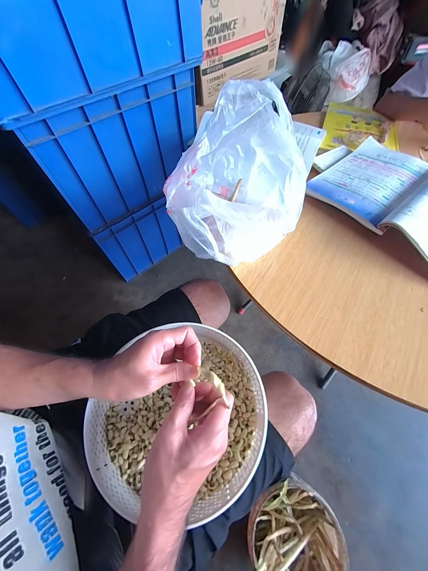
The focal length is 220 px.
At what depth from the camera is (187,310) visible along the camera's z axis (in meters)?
0.41

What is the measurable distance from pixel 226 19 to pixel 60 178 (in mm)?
666

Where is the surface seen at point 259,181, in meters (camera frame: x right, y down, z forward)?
(0.107, -0.242, 0.507)

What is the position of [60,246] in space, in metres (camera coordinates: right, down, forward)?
(-0.760, -0.192, 1.081)

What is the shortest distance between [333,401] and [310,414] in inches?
20.12

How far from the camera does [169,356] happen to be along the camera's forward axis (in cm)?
29.5

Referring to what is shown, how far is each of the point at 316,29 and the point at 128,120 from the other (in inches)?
61.58

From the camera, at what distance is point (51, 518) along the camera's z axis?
0.741 feet

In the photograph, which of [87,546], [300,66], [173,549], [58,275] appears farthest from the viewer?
[300,66]

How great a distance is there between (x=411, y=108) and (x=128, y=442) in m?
1.14

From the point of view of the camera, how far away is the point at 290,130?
0.34 metres

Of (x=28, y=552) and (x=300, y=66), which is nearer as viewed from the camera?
(x=28, y=552)

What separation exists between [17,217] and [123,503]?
4.530ft

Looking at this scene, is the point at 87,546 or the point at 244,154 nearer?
the point at 87,546

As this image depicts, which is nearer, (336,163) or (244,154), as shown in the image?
(244,154)

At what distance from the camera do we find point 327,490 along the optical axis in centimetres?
63.7

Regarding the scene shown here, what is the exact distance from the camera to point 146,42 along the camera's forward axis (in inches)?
18.54

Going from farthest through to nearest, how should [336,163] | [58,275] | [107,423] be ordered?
[58,275] → [336,163] → [107,423]

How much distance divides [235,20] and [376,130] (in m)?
0.53

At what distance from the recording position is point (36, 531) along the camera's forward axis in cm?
21.3

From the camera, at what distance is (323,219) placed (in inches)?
18.06

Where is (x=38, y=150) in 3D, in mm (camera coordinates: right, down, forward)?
(-390, -299, 483)

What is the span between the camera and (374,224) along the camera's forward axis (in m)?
0.41
